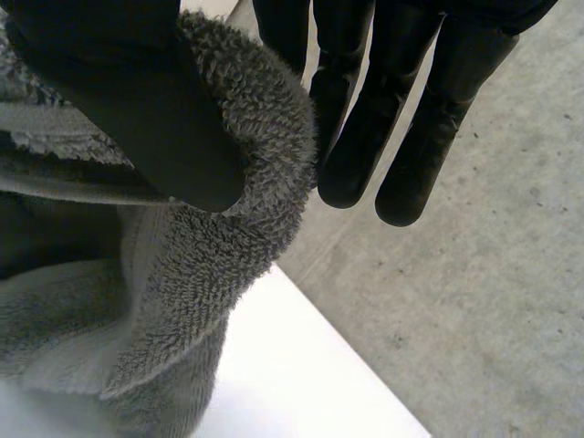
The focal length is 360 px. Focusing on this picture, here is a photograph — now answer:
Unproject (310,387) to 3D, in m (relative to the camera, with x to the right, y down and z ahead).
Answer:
(0.033, 0.255, 0.532)

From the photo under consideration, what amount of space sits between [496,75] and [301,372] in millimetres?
576

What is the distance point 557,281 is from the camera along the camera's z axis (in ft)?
1.74

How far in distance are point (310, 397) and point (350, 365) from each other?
0.13m

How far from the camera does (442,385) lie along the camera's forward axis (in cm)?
59.4

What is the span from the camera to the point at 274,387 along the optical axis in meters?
0.48

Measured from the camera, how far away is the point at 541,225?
1.787 ft

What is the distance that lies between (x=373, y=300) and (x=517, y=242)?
25.5 centimetres

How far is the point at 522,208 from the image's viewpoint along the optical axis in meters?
0.56

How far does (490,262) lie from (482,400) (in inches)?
8.60

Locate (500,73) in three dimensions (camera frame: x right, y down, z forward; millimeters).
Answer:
(351, -236, 590)

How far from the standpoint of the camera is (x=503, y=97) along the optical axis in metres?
0.58

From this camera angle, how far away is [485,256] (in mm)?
579

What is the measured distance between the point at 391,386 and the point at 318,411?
0.19 metres

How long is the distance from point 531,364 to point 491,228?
0.693 ft

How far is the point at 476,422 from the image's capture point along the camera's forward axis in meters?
0.56

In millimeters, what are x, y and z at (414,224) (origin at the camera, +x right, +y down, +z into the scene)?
(224, 16, 640)

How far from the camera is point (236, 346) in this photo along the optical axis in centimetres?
50.5
